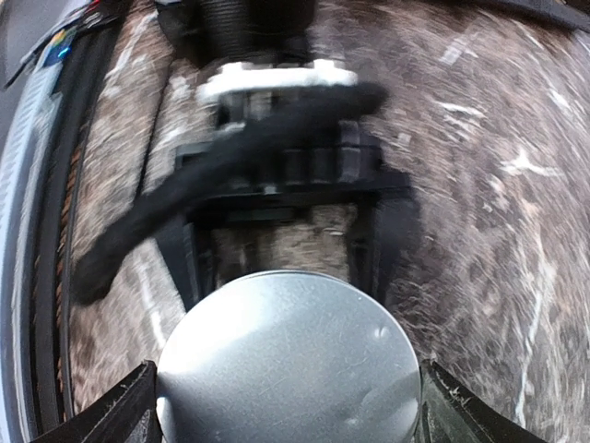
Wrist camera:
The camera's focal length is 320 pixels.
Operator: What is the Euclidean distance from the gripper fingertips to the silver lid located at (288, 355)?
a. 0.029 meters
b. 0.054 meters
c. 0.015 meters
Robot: c.
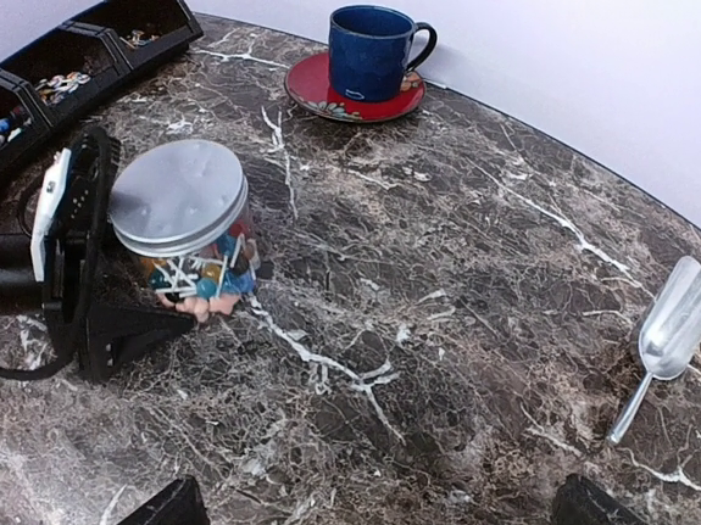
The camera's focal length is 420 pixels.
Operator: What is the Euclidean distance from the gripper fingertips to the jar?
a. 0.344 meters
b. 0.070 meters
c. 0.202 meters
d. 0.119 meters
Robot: c.
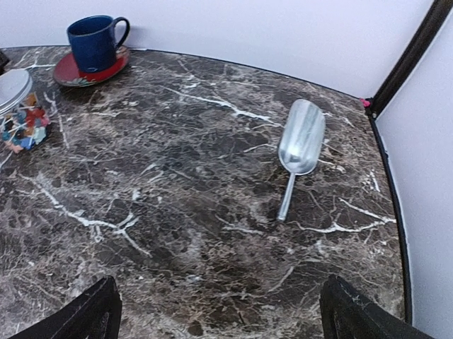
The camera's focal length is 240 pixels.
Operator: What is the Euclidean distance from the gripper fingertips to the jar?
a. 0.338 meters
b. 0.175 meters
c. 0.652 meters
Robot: a.
